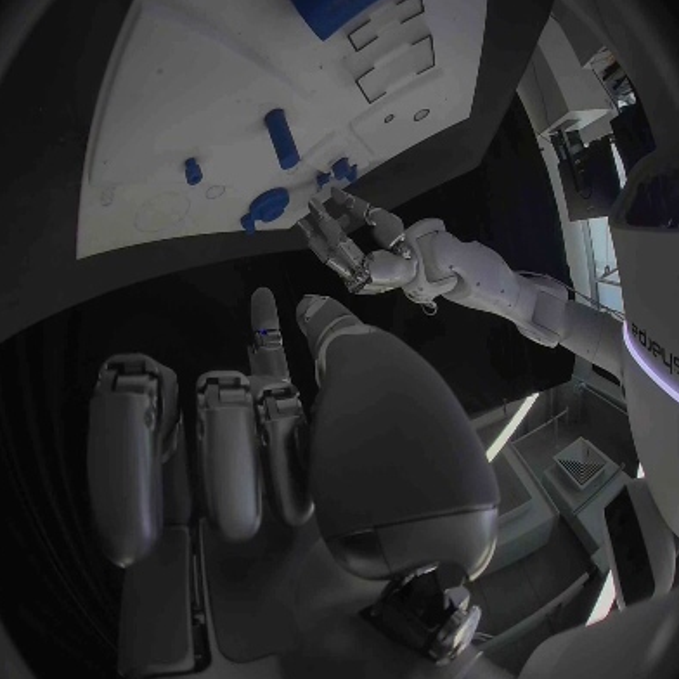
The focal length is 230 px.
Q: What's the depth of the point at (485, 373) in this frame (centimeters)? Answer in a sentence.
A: The distance between the lens and the point at (485, 373) is 126.5 cm.
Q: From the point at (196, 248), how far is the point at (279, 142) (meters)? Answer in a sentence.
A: Measured in 3D, the distance from the point at (196, 248) to the point at (279, 142) is 0.250 m.
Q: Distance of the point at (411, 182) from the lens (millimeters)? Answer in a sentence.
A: Along the camera's viewing axis, the point at (411, 182) is 538 mm out.
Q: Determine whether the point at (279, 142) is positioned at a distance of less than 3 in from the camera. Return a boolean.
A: False
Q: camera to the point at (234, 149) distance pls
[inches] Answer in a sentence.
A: The point at (234, 149) has a depth from the camera of 6.5 in.
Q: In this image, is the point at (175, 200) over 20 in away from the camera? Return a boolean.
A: False
